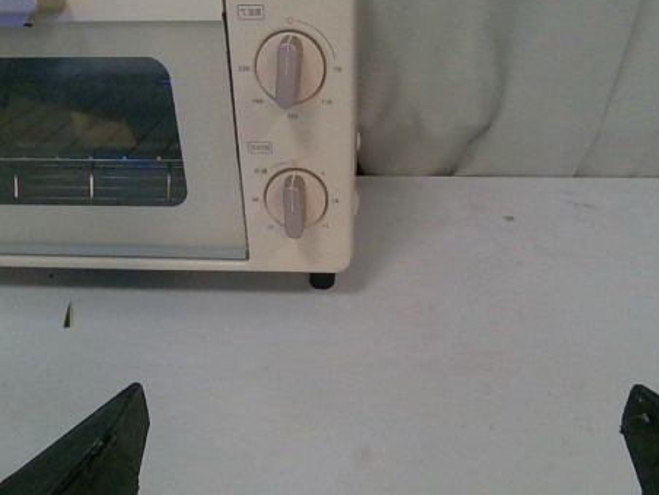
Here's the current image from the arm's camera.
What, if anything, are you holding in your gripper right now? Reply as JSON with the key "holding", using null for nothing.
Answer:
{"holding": null}
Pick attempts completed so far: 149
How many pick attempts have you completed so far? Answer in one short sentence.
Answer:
I have completed 149 pick attempts so far.
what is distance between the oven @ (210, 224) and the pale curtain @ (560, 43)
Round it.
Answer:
about 32 cm
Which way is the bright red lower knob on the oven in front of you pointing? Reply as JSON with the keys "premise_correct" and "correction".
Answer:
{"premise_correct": false, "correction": "The lower knob is not bright red; it is a pale cream dial with a greyish-mauve grip, which is close to vertical."}
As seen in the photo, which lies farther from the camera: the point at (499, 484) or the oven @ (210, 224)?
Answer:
the oven @ (210, 224)
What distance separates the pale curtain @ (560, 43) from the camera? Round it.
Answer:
about 47 cm
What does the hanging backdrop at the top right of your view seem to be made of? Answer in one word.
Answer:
Fabric
